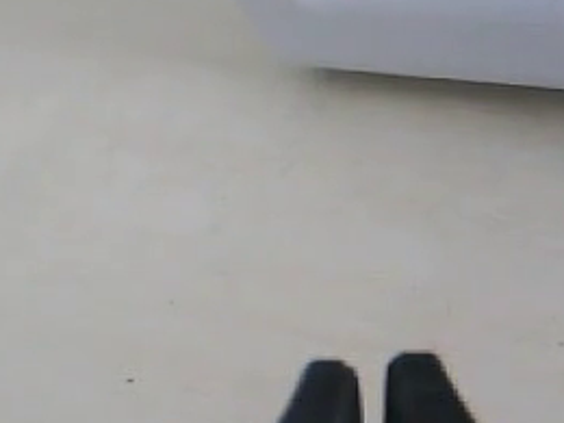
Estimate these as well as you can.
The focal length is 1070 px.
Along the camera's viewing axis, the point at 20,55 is 0.757 m out.
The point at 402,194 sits 0.496 m from the camera.
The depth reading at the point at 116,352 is 0.514 m.
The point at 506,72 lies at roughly 0.476 m from the camera.
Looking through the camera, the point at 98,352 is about 0.520 m away.
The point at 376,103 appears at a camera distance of 0.548 m.
